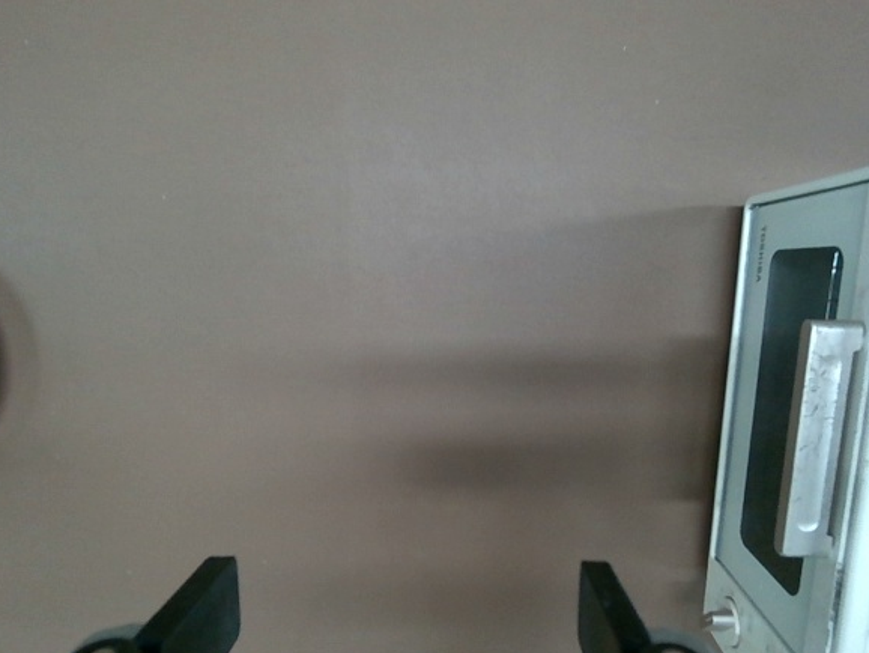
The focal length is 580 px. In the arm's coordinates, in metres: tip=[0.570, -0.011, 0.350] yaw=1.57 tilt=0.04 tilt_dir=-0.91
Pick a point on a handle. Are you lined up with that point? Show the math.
Handle: at (829, 342)
Spot straight below the gripper: (458, 362)
Gap right in the picture ≈ 0.203 m
Gap up in the picture ≈ 0.037 m
Picture right, in the arm's axes = (cos(yaw), sin(yaw)) = (cos(1.57), sin(1.57)) = (0.001, 1.000)
Picture up, in the arm's axes = (-sin(yaw), cos(yaw)) = (-1.000, 0.001)
Move = gap right · picture right + gap up · picture up = 0.203 · (0.001, 1.000) + 0.037 · (-1.000, 0.001) = (-0.037, 0.203) m
Goal = tip + move = (0.570, -0.011) + (-0.037, 0.203) = (0.533, 0.192) m
Length of the move = √((-0.037)² + 0.203²) = 0.206 m
Lined up (within 0.02 m)? 0.206 ≥ 0.02, so no
